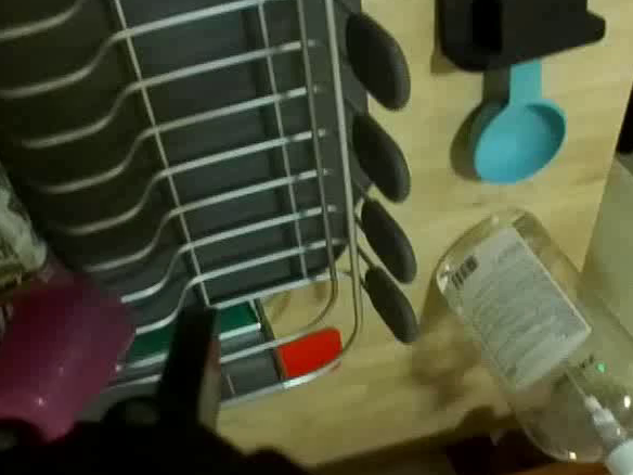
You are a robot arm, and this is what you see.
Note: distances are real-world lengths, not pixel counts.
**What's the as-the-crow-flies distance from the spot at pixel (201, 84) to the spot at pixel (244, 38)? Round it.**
About 4 centimetres

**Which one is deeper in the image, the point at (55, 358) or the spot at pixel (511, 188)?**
The spot at pixel (511, 188)

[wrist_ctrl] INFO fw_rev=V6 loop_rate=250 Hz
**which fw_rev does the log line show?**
The log line shows fw_rev V6.

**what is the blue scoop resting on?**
the light wood surface

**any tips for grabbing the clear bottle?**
Grip it gently around the body, since it's see-through and could be slippery or squash if it's thin plastic.

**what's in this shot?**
A metal wire dish rack on a light wood surface, with a blue scoop, a clear bottle with a white label and a blurry pink-purple object around it.

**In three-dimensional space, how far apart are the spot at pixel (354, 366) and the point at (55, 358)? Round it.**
About 35 centimetres

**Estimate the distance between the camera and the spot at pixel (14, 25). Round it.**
About 36 centimetres

